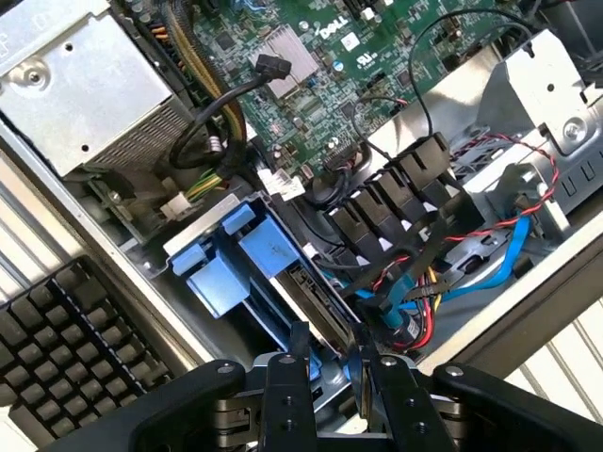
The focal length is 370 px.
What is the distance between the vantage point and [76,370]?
12.06 inches

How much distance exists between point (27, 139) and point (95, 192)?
37mm

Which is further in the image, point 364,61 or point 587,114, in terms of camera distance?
point 364,61

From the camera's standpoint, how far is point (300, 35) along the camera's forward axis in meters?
0.32

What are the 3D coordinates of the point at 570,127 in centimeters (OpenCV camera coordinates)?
(20.0, -7.6, 27.3)

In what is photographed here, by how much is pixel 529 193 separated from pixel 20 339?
392 millimetres

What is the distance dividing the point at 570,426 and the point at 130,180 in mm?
220

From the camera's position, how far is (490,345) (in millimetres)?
203

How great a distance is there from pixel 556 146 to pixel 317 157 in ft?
0.60

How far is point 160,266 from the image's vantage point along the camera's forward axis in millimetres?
193

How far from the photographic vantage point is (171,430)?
3.32 inches

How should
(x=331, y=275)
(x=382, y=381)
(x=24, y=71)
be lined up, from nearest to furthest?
(x=382, y=381) < (x=24, y=71) < (x=331, y=275)

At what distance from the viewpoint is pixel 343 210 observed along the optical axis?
0.26 meters

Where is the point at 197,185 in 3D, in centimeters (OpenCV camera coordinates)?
(-6.9, -3.0, 24.6)

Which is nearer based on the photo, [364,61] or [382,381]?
[382,381]

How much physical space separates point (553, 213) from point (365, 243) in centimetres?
11.4

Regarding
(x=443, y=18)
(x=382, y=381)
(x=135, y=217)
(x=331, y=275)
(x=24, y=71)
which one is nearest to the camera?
(x=382, y=381)

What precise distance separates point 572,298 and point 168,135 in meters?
0.25

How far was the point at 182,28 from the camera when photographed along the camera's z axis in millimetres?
224

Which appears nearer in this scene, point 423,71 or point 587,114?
point 587,114

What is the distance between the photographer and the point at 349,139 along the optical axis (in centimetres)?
33.3

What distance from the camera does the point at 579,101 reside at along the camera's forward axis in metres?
0.27

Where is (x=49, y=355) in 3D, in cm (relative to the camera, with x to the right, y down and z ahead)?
(-20.9, 10.4, 30.5)
